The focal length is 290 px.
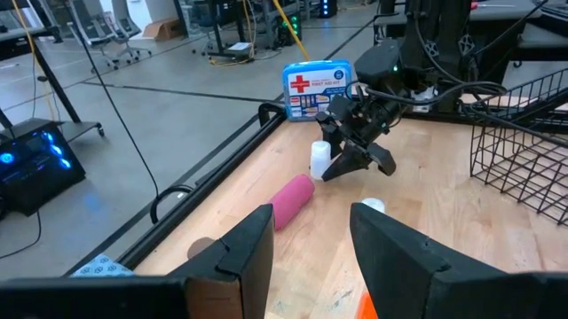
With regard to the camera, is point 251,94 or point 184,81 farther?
point 184,81

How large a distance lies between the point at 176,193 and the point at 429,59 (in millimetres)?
1644

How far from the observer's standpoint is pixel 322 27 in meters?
5.41

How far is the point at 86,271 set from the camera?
0.36m

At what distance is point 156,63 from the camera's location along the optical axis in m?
5.07

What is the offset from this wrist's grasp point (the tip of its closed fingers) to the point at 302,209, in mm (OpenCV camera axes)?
(16, 59, 366)

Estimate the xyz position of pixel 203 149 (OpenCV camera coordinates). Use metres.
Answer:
(-0.700, -0.110, 2.434)

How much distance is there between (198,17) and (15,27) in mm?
3060

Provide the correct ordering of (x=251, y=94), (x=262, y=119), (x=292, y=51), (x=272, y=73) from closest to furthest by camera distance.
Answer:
(x=262, y=119) < (x=251, y=94) < (x=272, y=73) < (x=292, y=51)

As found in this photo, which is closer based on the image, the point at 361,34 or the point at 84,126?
the point at 84,126

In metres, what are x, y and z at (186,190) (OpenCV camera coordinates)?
(-0.558, 0.161, 1.608)

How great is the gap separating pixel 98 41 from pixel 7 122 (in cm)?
333.4

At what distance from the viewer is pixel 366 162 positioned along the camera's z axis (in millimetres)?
472

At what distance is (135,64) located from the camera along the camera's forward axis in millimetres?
5175

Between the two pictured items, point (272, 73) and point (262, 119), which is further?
point (272, 73)

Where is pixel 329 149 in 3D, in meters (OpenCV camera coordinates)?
(0.073, -0.022, 0.484)

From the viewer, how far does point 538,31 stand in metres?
0.92

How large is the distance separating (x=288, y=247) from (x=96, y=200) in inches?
82.88

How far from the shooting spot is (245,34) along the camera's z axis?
4969 mm

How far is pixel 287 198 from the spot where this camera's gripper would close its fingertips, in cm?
34.1

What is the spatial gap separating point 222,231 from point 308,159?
9.09 inches

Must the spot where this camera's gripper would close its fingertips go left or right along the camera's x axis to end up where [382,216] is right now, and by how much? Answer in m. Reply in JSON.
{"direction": "right", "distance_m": 0.020}

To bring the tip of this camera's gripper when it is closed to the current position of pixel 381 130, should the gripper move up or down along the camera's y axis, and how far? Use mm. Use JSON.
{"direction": "up", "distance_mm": 71}

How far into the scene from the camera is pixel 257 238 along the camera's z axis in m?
0.07

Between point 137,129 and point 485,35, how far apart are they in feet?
9.66

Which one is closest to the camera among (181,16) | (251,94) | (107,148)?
(107,148)

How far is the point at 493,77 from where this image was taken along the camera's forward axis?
912mm
